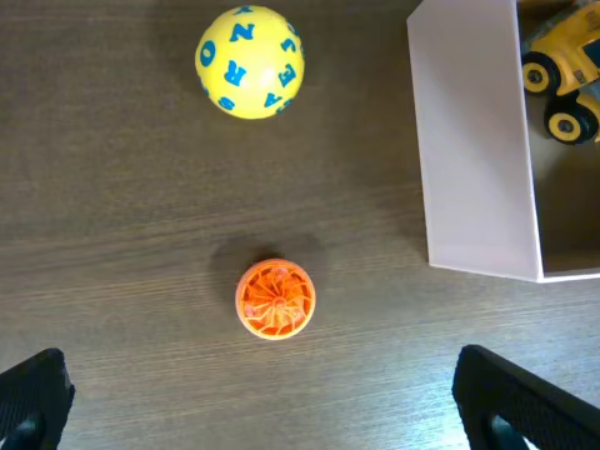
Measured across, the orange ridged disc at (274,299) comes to 0.051 metres.
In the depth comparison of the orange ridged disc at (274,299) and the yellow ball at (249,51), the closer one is the yellow ball.
